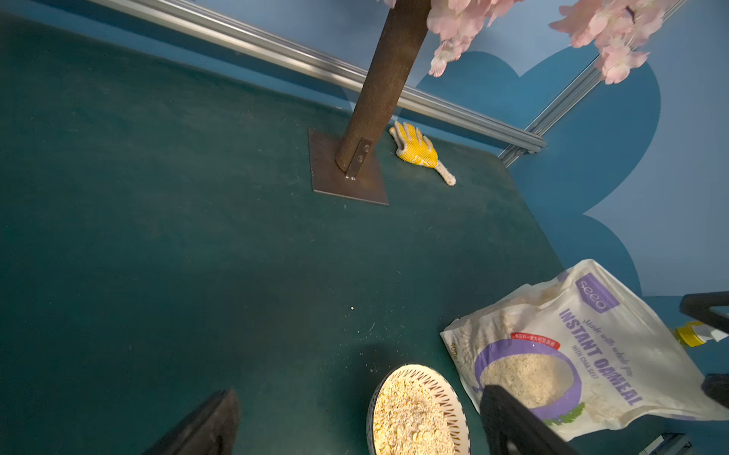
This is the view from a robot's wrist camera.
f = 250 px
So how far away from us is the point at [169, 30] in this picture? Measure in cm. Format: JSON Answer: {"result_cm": 38.2}
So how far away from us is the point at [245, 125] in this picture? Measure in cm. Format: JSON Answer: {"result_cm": 40.5}
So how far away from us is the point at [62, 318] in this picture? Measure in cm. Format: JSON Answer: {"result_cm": 21.9}
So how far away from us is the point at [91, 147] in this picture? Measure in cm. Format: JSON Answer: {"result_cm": 29.4}
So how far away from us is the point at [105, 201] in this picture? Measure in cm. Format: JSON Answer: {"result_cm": 27.4}
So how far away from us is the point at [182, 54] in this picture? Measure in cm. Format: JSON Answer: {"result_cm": 40.7}
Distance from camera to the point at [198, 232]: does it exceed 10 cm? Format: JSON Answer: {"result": true}
